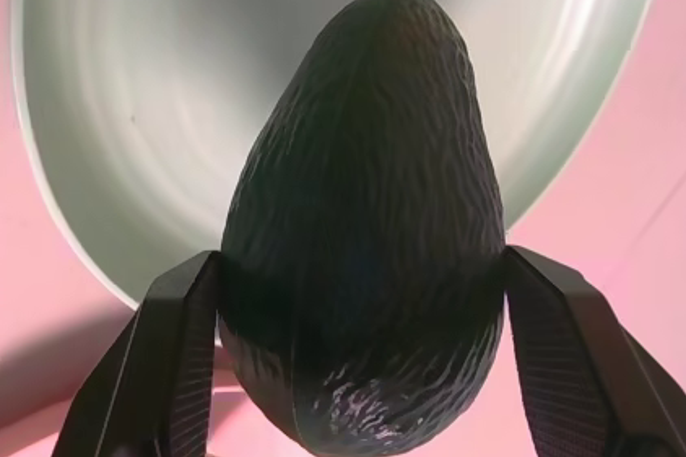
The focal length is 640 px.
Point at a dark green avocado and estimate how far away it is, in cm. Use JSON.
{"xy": [363, 241], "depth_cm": 10.2}
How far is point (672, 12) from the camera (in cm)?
23.6
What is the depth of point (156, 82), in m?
0.150
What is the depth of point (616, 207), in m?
0.296
